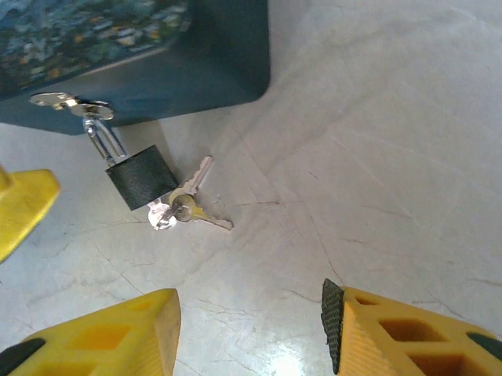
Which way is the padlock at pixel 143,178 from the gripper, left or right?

Left.

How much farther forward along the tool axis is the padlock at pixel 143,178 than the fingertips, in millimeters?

~93 millimeters.

